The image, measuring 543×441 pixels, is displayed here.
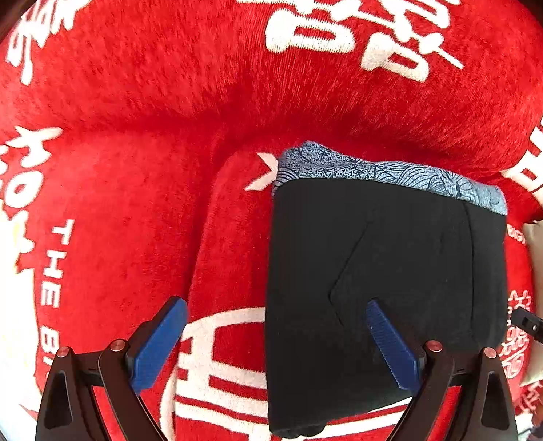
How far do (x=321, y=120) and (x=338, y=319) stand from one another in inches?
7.23

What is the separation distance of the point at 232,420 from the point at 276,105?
0.939 ft

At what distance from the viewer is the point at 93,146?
0.20 metres

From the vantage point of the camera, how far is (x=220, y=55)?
0.462 feet

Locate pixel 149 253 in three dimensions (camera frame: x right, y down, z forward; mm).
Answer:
(-112, 29, 181)

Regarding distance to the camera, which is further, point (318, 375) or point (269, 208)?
point (269, 208)

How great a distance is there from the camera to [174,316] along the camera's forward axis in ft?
0.31

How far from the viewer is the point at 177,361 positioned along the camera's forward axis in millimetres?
156

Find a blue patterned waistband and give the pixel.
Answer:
[383,170]

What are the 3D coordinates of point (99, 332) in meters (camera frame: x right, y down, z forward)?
(-0.161, 0.101, 0.142)

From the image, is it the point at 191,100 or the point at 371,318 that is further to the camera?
the point at 191,100

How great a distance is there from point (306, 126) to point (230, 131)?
0.08m

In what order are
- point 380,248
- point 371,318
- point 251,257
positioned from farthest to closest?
point 251,257 > point 380,248 > point 371,318

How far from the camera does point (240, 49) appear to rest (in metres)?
0.14

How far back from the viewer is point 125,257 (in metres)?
0.17

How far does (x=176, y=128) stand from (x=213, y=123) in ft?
0.14

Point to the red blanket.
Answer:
[128,168]

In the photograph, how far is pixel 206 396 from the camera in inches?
5.48

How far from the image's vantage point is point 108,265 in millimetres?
166
